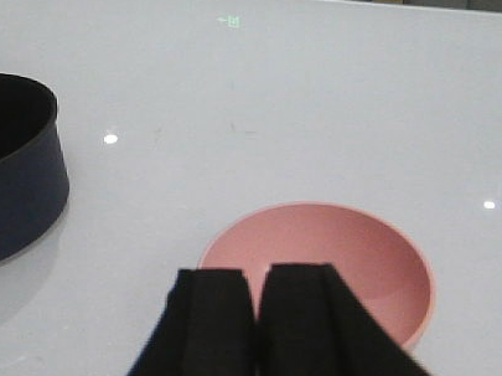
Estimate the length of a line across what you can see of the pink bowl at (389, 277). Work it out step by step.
Real span ≈ 12.8 cm
Edges: (221, 234), (432, 293)
Apparent span = √((432 − 221)² + (293 − 234)²) = 219 px
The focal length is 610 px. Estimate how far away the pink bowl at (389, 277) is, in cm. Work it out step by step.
Depth = focal length × real span ÷ apparent span = 610 × 12.8 ÷ 219 = 35.7 cm
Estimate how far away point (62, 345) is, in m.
0.385
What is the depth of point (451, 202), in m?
0.489
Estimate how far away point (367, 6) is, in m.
0.867
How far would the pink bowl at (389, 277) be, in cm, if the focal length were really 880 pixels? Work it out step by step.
Depth = focal length × real span ÷ apparent span = 880 × 12.8 ÷ 219 = 51.4 cm
